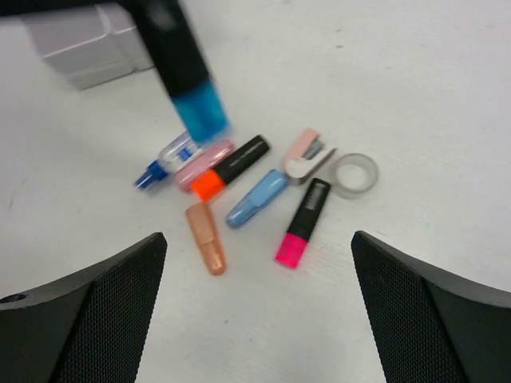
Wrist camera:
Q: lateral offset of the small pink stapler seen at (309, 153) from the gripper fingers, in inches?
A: 2 in right, approximately.
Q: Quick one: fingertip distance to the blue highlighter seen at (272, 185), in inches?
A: The blue highlighter seen at (272, 185) is 8 in away.
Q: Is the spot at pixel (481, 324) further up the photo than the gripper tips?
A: No.
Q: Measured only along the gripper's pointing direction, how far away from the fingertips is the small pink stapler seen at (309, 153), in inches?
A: Around 7 in forward.
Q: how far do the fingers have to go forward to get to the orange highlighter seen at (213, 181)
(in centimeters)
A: Approx. 17 cm.
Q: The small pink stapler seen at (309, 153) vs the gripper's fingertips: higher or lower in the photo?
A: In the photo, the small pink stapler seen at (309, 153) appears higher than the gripper's fingertips.
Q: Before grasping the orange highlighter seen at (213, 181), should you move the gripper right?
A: no
